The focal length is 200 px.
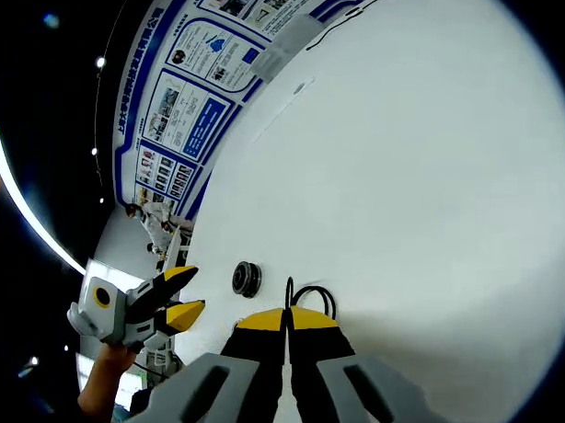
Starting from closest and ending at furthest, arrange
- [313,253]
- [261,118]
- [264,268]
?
[313,253], [264,268], [261,118]

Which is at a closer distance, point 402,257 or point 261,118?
point 402,257

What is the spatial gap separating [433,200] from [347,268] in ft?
0.252

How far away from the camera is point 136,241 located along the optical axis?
3.442 meters

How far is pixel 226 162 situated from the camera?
737 millimetres

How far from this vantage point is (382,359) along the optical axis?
0.078m

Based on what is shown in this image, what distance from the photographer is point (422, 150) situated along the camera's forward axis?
0.109m

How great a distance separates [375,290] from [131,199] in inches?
183.50

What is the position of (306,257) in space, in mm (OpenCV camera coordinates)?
(22, 41, 169)

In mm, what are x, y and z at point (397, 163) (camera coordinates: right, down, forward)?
(87, -37, 126)

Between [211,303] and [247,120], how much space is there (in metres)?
0.754

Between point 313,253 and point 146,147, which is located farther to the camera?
point 146,147

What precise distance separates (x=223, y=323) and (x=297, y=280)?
175 millimetres

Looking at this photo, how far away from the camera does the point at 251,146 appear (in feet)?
1.667

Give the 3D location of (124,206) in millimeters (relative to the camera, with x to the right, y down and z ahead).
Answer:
(-3739, -151, 3491)

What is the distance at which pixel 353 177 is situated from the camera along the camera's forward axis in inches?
6.28

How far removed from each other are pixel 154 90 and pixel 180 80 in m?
0.415

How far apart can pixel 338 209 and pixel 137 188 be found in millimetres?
4159

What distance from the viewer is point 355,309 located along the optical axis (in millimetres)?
110

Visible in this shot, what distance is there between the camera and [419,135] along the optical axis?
0.115 meters

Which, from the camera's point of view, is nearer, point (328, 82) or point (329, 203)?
point (329, 203)

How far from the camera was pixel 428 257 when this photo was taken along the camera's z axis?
0.085 m

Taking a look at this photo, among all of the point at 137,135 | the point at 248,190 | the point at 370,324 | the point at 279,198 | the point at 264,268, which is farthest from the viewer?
the point at 137,135
